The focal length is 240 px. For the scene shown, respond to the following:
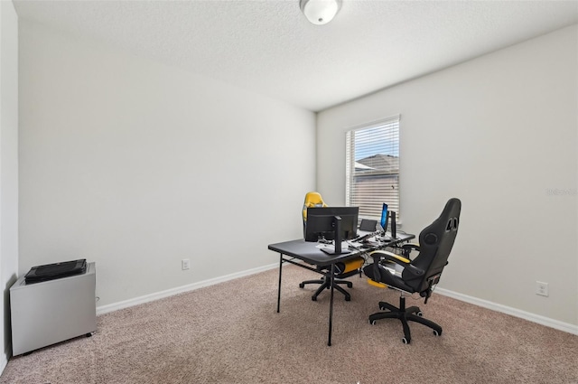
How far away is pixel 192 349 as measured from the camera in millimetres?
1944

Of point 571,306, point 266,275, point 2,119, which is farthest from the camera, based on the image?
point 266,275

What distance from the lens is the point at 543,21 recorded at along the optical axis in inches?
85.8

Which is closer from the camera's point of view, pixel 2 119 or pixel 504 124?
pixel 2 119

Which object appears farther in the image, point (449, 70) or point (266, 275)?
point (266, 275)

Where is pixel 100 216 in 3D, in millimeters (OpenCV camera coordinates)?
(-1945, 252, 2506)

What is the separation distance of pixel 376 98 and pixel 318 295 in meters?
2.95

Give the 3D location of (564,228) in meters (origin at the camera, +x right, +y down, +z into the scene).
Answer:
(2.56, 0.34, 2.25)

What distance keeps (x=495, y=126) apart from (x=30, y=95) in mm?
4587

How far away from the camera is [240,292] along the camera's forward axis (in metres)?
3.04

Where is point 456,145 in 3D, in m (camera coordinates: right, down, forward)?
(2.01, -0.55, 2.91)

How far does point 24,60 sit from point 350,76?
336 centimetres

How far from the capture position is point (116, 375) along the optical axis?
167 centimetres

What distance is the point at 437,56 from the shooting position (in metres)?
2.74

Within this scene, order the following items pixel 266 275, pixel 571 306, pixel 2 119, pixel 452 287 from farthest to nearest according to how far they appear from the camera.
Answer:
pixel 266 275 > pixel 452 287 > pixel 571 306 > pixel 2 119

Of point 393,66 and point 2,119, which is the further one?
point 393,66

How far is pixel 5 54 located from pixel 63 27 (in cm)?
67

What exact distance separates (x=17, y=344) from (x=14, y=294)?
38 cm

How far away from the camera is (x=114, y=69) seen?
2.59 metres

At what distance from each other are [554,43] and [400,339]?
3102 mm

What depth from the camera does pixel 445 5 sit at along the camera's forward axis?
2002 mm

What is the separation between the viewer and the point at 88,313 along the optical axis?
209cm

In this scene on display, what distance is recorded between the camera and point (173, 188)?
2.98 meters
